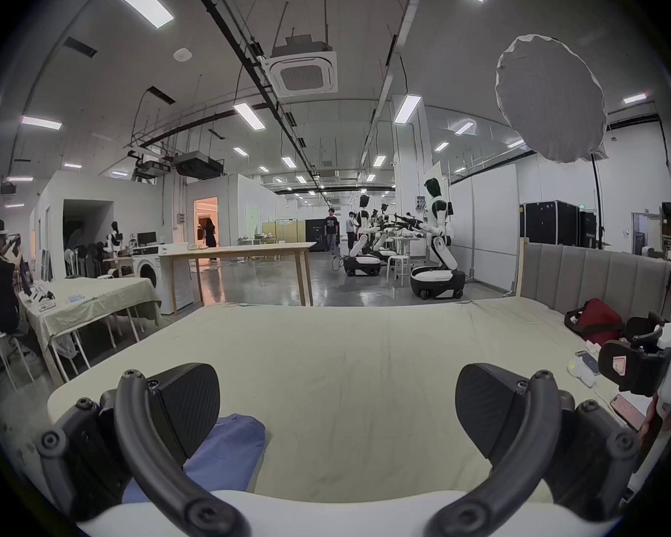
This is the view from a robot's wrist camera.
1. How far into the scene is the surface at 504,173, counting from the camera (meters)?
~2.07 meters.
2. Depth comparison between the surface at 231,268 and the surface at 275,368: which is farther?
The surface at 231,268.
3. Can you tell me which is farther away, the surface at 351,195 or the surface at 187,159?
The surface at 351,195.
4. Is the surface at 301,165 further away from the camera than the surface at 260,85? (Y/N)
Y.
